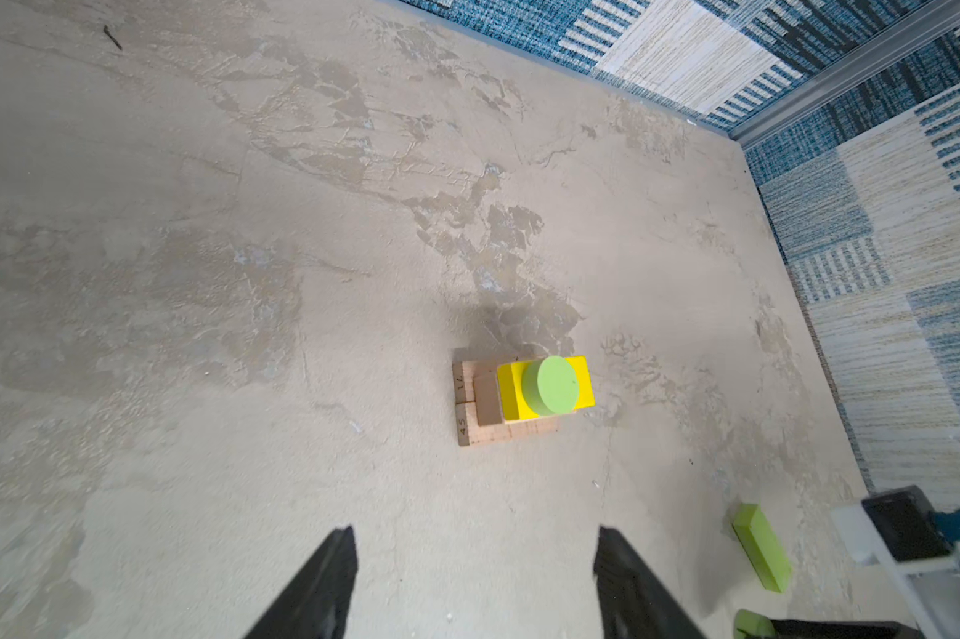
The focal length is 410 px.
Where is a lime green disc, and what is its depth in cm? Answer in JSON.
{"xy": [551, 378], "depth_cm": 23.0}
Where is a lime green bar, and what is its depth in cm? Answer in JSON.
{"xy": [760, 542], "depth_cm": 36.9}
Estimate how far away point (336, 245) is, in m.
0.270
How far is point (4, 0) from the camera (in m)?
0.220
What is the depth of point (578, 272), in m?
0.380
